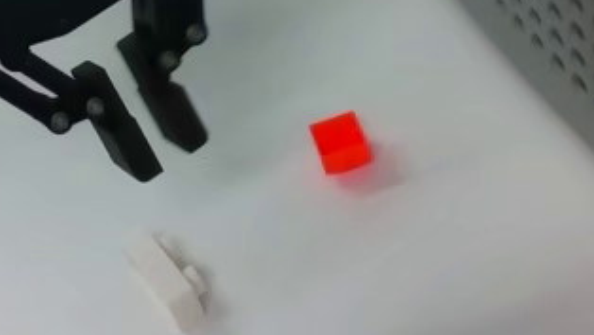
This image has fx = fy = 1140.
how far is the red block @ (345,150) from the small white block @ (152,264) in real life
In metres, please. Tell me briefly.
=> Roughly 0.073 metres in a straight line.
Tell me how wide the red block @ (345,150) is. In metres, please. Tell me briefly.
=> Around 0.015 metres across.
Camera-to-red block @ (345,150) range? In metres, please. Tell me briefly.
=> The depth is 0.368 metres.
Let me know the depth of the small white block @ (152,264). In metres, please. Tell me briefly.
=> Looks like 0.374 metres.
